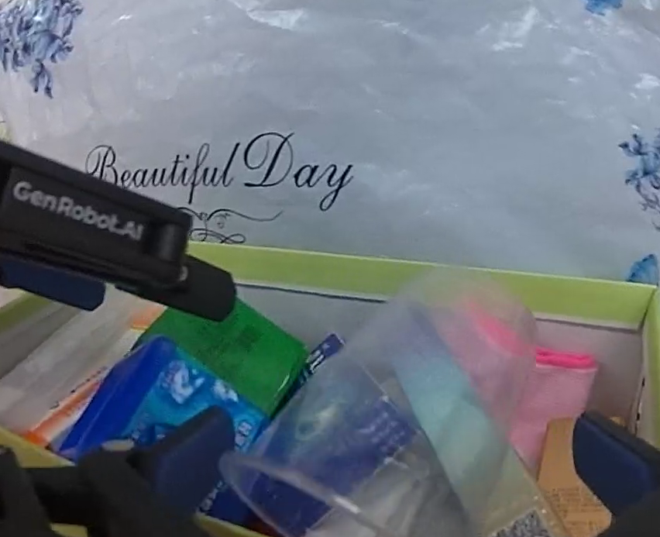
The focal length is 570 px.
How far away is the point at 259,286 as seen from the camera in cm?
28.9

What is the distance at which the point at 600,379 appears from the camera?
221 millimetres

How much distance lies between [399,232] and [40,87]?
244 mm

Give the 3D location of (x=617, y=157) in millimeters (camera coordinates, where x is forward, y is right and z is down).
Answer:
(203, 111, -44)

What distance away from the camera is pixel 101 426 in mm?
165

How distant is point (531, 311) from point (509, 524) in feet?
0.37

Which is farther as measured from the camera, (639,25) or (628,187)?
(628,187)

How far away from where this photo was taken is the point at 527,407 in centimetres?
21.9

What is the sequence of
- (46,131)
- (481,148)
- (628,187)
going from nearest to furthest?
1. (628,187)
2. (481,148)
3. (46,131)

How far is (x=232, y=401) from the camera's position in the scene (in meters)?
0.18

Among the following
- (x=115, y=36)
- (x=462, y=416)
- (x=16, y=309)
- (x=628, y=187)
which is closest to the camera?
(x=462, y=416)

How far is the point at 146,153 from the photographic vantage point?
0.30 m

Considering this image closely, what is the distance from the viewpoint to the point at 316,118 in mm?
251

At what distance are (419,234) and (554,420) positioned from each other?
9.8cm

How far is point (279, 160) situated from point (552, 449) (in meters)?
0.17

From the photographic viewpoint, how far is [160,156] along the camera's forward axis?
295mm

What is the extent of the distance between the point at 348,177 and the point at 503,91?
0.254 feet

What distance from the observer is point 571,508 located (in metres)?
0.17

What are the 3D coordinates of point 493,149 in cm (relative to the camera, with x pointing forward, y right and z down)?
(22.3, 6.5, -4.8)

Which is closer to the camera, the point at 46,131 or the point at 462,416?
the point at 462,416

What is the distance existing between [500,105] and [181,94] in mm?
157

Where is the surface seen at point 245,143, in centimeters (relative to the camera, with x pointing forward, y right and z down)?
(27.0, -4.1, -5.9)
